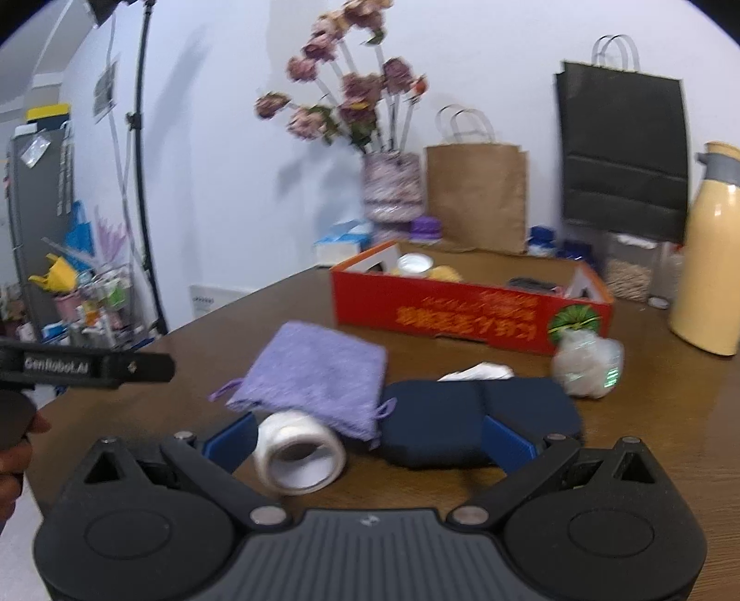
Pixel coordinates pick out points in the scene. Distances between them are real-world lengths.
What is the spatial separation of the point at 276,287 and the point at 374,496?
0.470m

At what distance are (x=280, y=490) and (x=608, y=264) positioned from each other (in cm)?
63.2

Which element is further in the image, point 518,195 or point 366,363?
point 518,195

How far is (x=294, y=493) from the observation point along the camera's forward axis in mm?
189

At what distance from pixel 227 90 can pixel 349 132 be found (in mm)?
591

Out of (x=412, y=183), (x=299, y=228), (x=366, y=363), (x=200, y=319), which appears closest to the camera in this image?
(x=366, y=363)

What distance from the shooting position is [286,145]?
827 mm

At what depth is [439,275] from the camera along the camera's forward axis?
0.444 meters

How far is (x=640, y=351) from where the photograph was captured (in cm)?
33.5

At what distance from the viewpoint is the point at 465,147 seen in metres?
0.583

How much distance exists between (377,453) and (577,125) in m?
0.610

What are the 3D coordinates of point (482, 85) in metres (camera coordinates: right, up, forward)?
(0.236, 0.526, 0.559)

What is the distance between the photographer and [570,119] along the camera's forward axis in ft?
1.442

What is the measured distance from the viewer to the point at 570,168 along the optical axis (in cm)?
47.5

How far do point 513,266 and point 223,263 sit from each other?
37.82 inches

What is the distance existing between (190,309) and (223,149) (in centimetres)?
67.7

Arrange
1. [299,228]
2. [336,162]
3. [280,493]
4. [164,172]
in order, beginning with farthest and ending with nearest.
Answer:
1. [164,172]
2. [299,228]
3. [336,162]
4. [280,493]

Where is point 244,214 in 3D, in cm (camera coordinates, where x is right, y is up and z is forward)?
(-39.6, 37.5, 98.1)

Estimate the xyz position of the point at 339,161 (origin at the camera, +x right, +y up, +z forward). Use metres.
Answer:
(-0.079, 0.435, 0.782)

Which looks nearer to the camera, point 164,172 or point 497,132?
point 497,132

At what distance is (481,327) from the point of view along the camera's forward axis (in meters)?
0.354

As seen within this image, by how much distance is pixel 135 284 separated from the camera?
4.777 ft

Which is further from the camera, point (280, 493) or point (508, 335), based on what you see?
point (508, 335)
